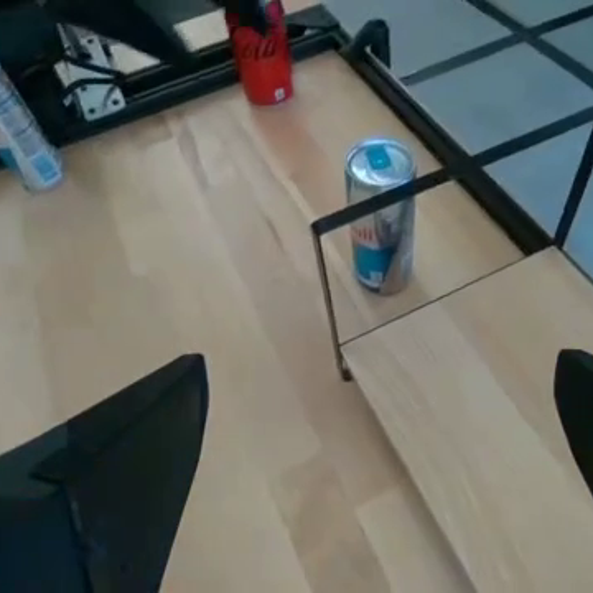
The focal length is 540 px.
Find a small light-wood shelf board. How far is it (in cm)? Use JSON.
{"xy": [453, 364], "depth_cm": 38.1}
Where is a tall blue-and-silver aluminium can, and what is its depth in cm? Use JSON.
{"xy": [381, 163], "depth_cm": 38.1}
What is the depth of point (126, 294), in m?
0.51
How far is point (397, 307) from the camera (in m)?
0.47
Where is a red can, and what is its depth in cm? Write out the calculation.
Pixel: (259, 50)
Edge pixels: (234, 60), (287, 48)
Size in pixels = √((287 − 234)² + (60 − 48)²) = 54 px
Real size ≈ 6.1 cm
Depth = focal length × real size ÷ size in pixels = 540 × 6.1 ÷ 54 = 61.0 cm
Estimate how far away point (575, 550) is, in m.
0.31
